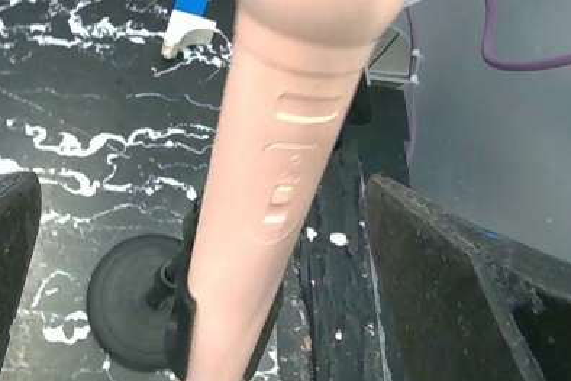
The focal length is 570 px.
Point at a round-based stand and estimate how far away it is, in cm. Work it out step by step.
Location: (126, 317)
Edge pixels: (122, 366), (138, 236)
Apparent span = sqrt((138 - 122)**2 + (366 - 236)**2) = 131 px
True span ~ 11.0 cm
Distance = focal length * true span / apparent span = 570 * 11.0 / 131 = 47.9 cm
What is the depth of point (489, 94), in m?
0.673
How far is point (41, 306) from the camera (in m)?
0.484
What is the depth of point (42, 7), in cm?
61.6
